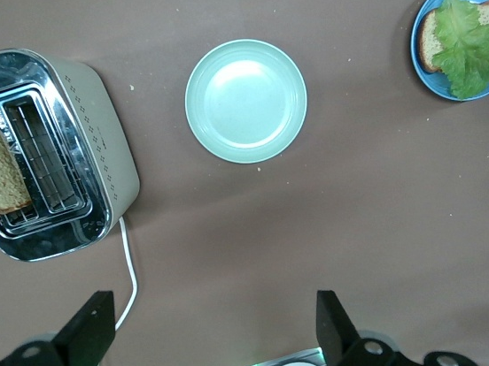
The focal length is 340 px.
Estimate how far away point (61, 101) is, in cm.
39.1
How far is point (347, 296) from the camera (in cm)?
66.7
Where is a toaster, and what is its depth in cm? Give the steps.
Pixel: (50, 106)
Opposite edges: (11, 48), (77, 248)
Apparent size = sqrt((77 - 11)**2 + (248 - 48)**2) = 211 px
Physical size ~ 24.4 cm
Distance = focal length * physical size / apparent size = 340 * 24.4 / 211 = 39.3 cm
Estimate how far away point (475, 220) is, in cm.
64.9
